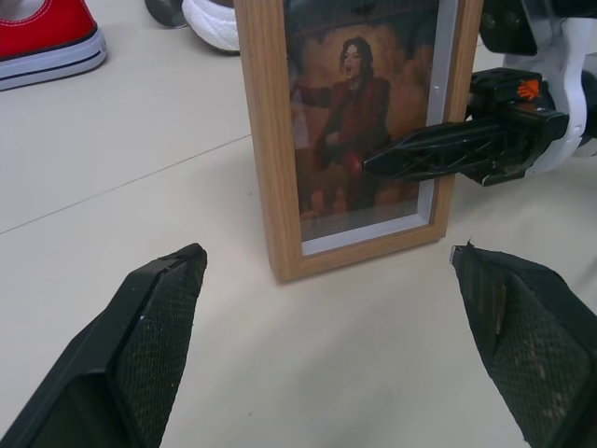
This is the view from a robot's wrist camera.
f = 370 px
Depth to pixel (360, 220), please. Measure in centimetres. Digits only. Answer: 21
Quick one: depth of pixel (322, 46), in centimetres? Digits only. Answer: 16
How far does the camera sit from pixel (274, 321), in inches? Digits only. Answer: 8
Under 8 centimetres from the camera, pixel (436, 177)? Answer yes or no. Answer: no
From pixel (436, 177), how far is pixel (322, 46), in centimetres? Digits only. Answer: 9
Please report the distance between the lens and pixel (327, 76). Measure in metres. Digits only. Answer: 0.17
